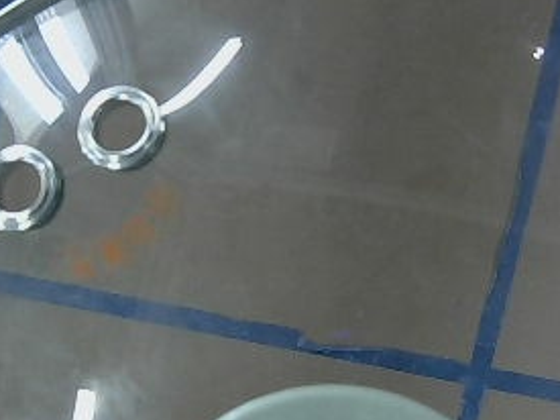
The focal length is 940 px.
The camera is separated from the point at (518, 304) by 0.424 metres.
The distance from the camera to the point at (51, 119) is 0.220 metres.
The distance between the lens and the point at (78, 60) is 0.213 metres.
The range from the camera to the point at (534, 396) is 0.432 metres.
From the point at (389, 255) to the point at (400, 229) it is 0.012 metres.
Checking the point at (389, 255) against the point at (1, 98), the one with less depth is the point at (1, 98).
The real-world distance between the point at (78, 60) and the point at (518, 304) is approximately 0.271 metres.
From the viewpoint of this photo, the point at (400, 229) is 0.381 metres away.
